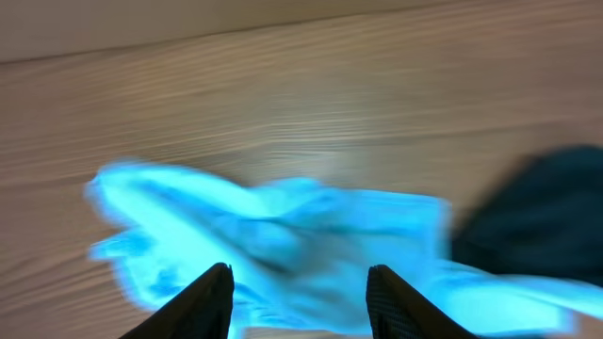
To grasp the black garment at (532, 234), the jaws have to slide right.
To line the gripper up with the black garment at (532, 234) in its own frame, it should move 10.2in to the right and 5.4in down.
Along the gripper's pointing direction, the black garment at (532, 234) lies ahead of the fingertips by 8.1in.
